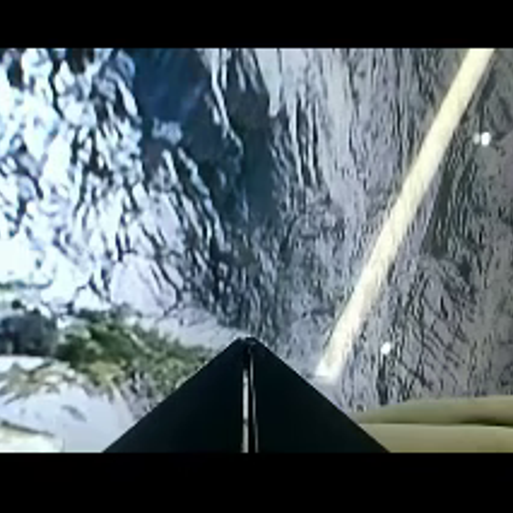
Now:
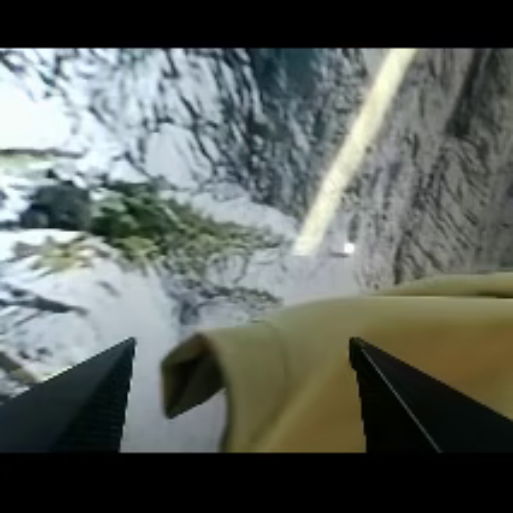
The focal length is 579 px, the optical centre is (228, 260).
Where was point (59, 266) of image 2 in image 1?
[25, 391]
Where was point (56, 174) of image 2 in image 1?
[22, 304]
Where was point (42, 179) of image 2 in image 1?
[8, 309]
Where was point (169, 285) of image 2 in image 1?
[137, 408]
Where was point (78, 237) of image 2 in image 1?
[44, 363]
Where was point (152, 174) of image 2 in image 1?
[117, 302]
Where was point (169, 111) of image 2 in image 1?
[132, 243]
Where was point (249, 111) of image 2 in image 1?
[212, 241]
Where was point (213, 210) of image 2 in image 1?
[179, 335]
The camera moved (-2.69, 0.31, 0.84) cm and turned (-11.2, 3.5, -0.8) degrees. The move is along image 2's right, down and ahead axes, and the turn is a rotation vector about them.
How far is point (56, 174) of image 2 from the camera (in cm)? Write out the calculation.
Match in image 1: (22, 304)
Lens distortion: small
With the camera's turn undone = (22, 304) rotated by (11.2, -3.5, 0.8) degrees = (-20, 187)
Parallax in x = -20 − 56 = -76 px
Pixels from centre = -20 − 228 = -248 px
Depth = (focal length × move right − pixels from centre × move ahead) ÷ parallax = (579 × (-2.69) − (-248) × 0.84) ÷ (-76) = (-1557.51 − (-208.32)) ÷ (-76) = -1349.19 ÷ (-76) = 17.8 cm
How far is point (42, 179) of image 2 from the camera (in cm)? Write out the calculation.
Match in image 1: (8, 309)
Lens distortion: small
With the camera's turn undone = (8, 309) rotated by (11.2, -3.5, 0.8) degrees = (-34, 192)
Parallax in x = -34 − 42 = -76 px
Pixels from centre = -34 − 228 = -262 px
Depth = (focal length × move right − pixels from centre × move ahead) ÷ parallax = (579 × (-2.69) − (-262) × 0.84) ÷ (-76) = (-1557.51 − (-220.08)) ÷ (-76) = -1337.43 ÷ (-76) = 17.6 cm
